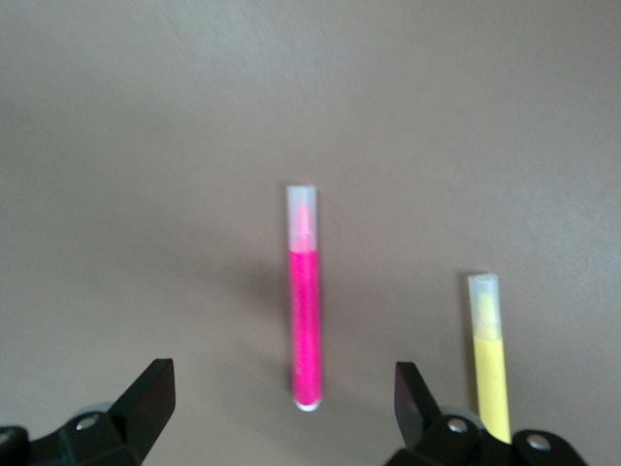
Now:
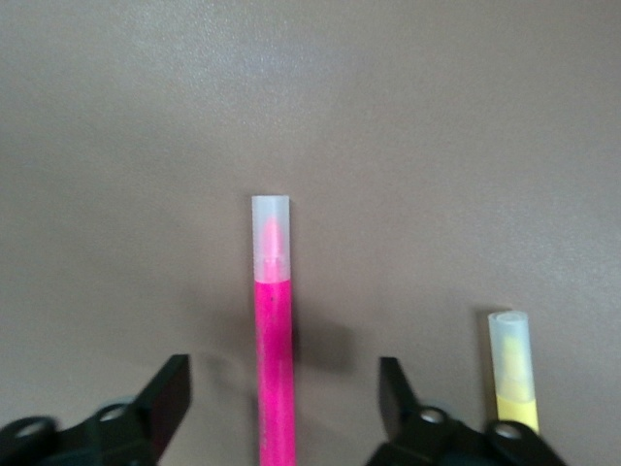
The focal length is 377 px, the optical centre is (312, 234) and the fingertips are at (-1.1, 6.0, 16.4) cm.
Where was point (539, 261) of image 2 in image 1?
[510, 235]
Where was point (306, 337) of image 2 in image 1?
[328, 294]
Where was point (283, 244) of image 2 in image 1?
[312, 223]
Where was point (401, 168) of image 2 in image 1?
[404, 162]
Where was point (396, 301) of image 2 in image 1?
[397, 266]
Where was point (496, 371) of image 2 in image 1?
[473, 319]
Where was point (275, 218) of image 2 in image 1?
[305, 204]
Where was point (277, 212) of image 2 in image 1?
[307, 199]
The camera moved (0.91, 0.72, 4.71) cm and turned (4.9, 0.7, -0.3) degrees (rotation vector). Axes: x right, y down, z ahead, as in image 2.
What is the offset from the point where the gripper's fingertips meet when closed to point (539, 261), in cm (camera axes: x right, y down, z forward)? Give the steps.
Same point in image 1: (510, 235)
Lens distortion: small
Corrected for the turn = (510, 235) rotated by (-4.9, -0.7, 0.3) degrees = (505, 268)
Disparity in x = 505 - 539 = -34 px
Pixels from centre = 505 - 312 = 193 px
Depth = (focal length × move right - pixels from centre × move ahead) / disparity = (377 × 0.91 - 193 × 4.71) / (-34) = (343.07 - 909.03) / (-34) = -565.96 / (-34) = 16.6 cm
Right of the camera = (x - centre x) × depth / focal length = (539 - 312) × 16.6 / 377 = 10.0 cm
Down from the camera = (y - centre y) × depth / focal length = (261 - 234) × 16.6 / 377 = 1.2 cm
From the fingertips = (right, down, depth) - fingertips = (10.0, 1.2, 16.6) - (-1.1, 6.0, 16.4) = (11.1, -4.8, 0.2) cm
Between the fingers? no
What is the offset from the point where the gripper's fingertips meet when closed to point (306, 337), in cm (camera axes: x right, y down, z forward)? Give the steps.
Same point in image 1: (328, 294)
Lens distortion: small
Corrected for the turn = (328, 294) rotated by (-4.9, -0.7, 0.3) degrees = (323, 328)
Disparity in x = 323 - 306 = 17 px
Pixels from centre = 323 - 312 = 11 px
Depth = (focal length × move right - pixels from centre × move ahead) / disparity = (377 × 0.91 - 11 × 4.71) / 17 = (343.07 - 51.81) / 17 = 291.26 / 17 = 17.1 cm
Right of the camera = (x - centre x) × depth / focal length = (306 - 312) × 17.1 / 377 = -0.3 cm
Down from the camera = (y - centre y) × depth / focal length = (337 - 234) × 17.1 / 377 = 4.7 cm
From the fingertips = (right, down, depth) - fingertips = (-0.3, 4.7, 17.1) - (-1.1, 6.0, 16.4) = (0.8, -1.3, 0.7) cm
Between the fingers? maybe
